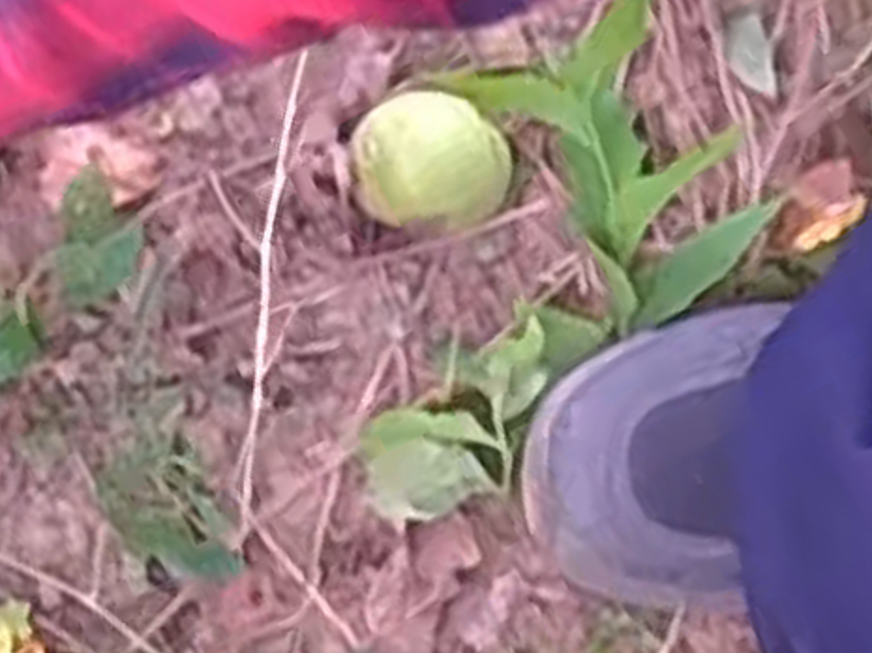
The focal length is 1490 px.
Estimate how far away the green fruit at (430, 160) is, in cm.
50.6
